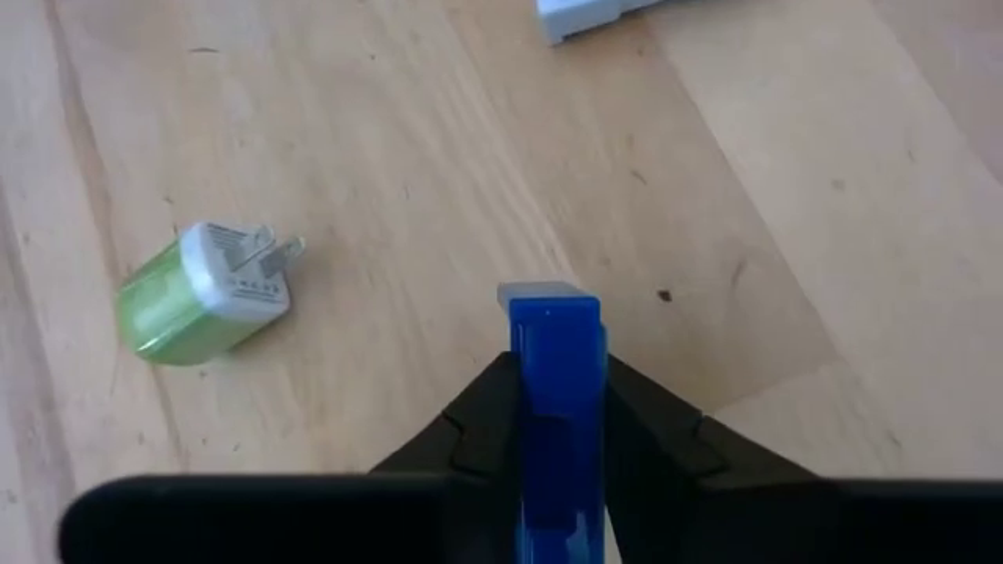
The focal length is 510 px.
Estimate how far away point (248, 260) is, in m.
0.148
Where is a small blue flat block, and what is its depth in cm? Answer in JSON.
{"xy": [552, 390], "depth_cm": 9.3}
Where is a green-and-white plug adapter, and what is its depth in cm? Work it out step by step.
Pixel: (199, 295)
Endpoints: (178, 237), (244, 338)
Apparent size = sqrt((244 - 178)^2 + (338 - 237)^2) = 121 px
Physical size ≈ 3.3 cm
Distance from the camera = focal length * physical size / apparent size = 510 * 3.3 / 121 = 13.9 cm
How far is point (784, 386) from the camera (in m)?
0.123
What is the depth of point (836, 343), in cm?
12.1
